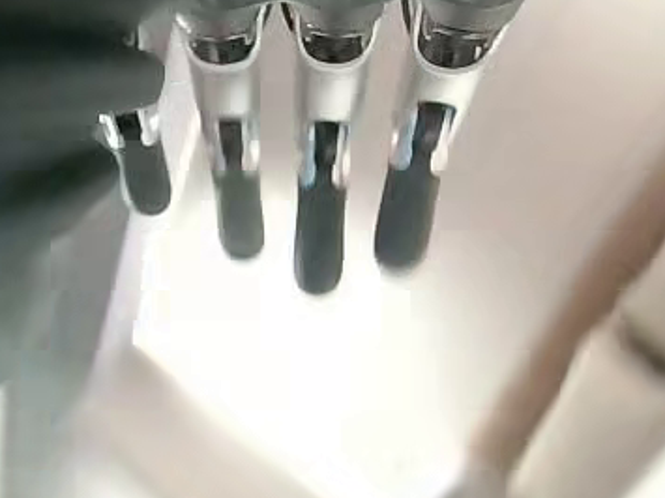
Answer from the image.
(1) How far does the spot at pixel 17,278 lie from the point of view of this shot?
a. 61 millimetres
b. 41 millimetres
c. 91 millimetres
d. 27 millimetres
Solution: a.
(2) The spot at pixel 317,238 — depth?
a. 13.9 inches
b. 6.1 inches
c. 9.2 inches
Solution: b.
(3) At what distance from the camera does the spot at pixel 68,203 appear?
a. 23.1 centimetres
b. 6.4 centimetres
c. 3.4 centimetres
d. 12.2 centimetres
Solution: b.
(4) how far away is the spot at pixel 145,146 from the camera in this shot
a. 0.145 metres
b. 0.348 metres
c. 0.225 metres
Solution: a.
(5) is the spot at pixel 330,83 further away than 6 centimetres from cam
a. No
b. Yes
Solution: b.
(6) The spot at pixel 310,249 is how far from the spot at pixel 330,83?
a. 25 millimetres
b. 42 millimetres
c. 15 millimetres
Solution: b.
